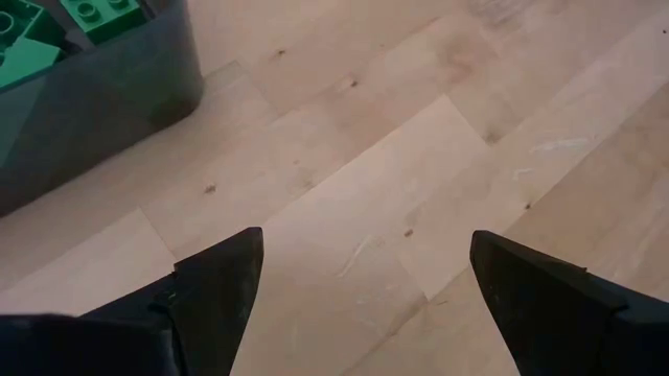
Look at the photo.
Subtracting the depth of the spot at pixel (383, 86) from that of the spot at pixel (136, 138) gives -4 cm.
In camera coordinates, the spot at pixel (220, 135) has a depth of 20 cm.
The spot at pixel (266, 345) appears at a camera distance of 18 cm.
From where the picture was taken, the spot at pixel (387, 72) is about 23 cm away.
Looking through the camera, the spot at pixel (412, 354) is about 19 cm away.
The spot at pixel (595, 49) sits 26 cm from the camera.
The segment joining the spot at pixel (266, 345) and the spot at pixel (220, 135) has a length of 12 cm.
